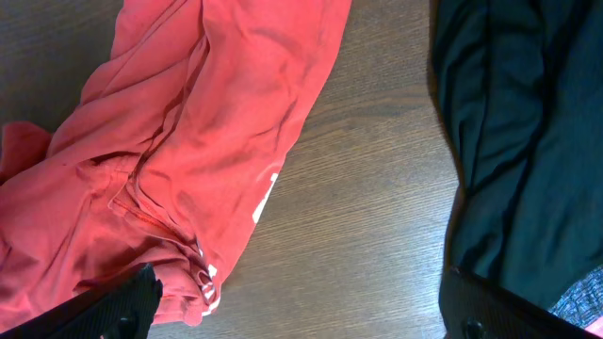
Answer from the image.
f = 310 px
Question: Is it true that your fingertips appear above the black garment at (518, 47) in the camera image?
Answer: no

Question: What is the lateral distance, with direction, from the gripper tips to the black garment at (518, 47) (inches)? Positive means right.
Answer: 6.8

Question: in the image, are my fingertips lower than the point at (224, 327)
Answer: no

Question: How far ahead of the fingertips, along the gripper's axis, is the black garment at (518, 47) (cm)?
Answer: 18.9

